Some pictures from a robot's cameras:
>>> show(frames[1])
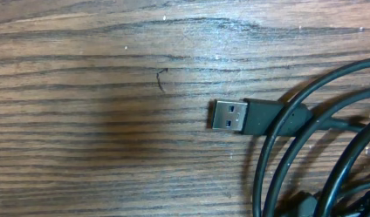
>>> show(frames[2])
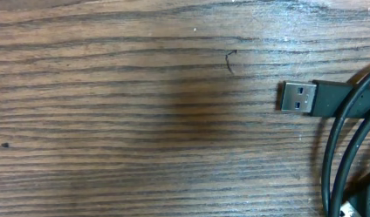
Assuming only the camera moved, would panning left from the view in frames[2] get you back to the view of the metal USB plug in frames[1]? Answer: No.
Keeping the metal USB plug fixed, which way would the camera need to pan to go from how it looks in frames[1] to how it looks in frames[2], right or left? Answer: Left.
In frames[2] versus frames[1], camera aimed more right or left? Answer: Left.
